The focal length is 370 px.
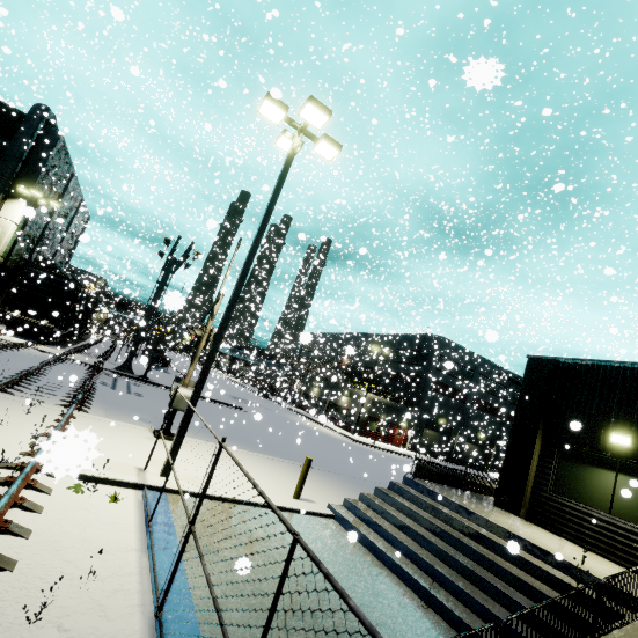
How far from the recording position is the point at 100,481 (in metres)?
6.88

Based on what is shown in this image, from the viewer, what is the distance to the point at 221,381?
62.7 m

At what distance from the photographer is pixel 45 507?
234 inches

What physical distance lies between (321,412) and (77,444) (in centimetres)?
4920

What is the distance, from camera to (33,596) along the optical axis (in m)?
4.12

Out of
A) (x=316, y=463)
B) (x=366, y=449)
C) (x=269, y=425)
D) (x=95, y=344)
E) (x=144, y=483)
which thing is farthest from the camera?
(x=95, y=344)

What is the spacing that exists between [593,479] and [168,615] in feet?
35.1

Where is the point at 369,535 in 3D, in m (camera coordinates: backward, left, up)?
(-8.88, -1.27, -5.33)

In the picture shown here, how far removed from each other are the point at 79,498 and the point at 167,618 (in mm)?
3430

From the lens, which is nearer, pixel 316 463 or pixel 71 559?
pixel 71 559

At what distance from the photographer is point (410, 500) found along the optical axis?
34.5ft

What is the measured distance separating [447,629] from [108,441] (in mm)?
8974

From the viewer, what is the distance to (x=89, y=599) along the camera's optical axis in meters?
4.38

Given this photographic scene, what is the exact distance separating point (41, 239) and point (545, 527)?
4176 centimetres

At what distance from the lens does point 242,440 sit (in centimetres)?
1772

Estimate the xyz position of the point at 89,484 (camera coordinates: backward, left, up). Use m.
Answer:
(-7.45, 4.52, -3.31)

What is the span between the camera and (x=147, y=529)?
20.8ft

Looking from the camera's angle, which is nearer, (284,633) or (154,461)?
(284,633)

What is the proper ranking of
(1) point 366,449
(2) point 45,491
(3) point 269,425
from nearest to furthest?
(2) point 45,491 < (3) point 269,425 < (1) point 366,449

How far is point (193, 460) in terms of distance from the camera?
1090 cm

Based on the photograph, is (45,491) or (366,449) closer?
(45,491)

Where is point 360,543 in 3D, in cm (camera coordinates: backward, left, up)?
(-881, -103, -549)

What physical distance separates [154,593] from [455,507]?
7831 mm
